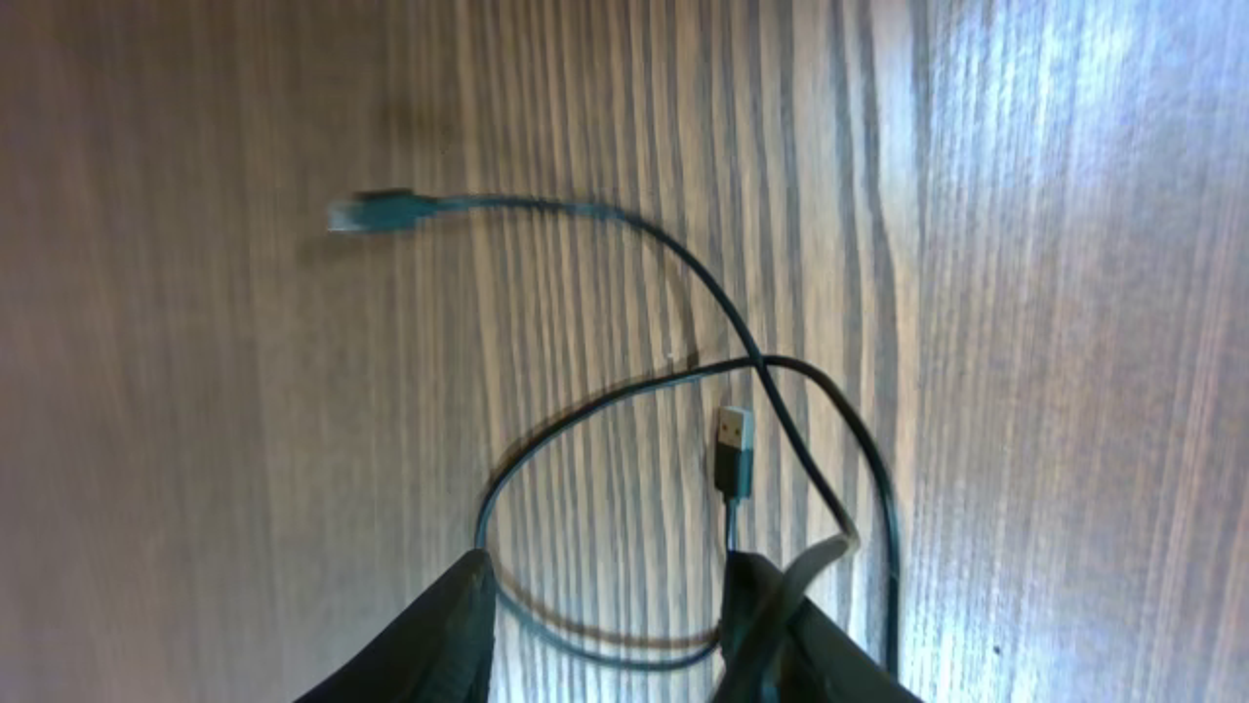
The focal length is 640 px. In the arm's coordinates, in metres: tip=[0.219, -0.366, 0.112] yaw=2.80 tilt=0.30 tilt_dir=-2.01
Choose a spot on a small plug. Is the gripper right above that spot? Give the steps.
Small plug: pixel (383, 211)
Spot straight below the gripper: (608, 405)
Gap right in the image ≈ -0.074 m
Gap up in the image ≈ 0.064 m
Image right, in the arm's axes = (cos(yaw), sin(yaw)) = (cos(2.80), sin(2.80)) = (-0.942, 0.335)
Image up, in the arm's axes = (-sin(yaw), cos(yaw)) = (-0.335, -0.942)
Move = gap right * image right + gap up * image up = -0.074 * (-0.942, 0.335) + 0.064 * (-0.335, -0.942) = (0.048, -0.085) m
Target = tip + move = (0.219, -0.366) + (0.048, -0.085) = (0.267, -0.451) m
Length of the move = sqrt(0.048^2 + (-0.085)^2) = 0.098 m
Lined up (within 0.02 m)? 0.098 >= 0.02, so no
